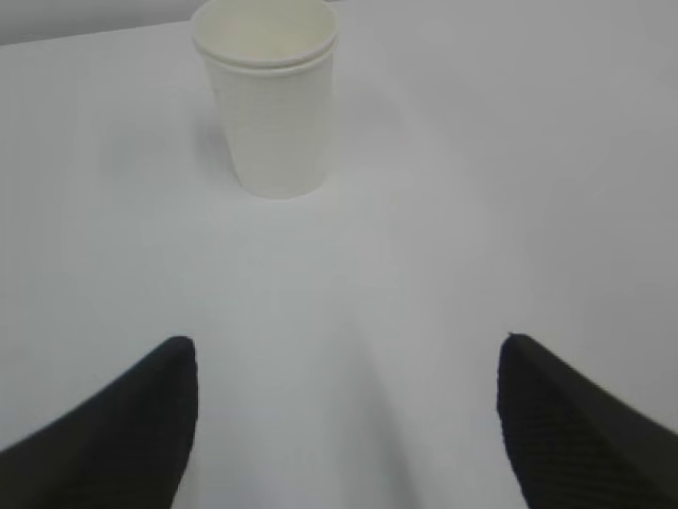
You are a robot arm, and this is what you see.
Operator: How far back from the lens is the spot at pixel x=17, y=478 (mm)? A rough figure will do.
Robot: 65 mm
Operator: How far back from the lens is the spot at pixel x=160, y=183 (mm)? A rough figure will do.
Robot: 298 mm
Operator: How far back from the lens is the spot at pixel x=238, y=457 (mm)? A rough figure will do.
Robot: 191 mm
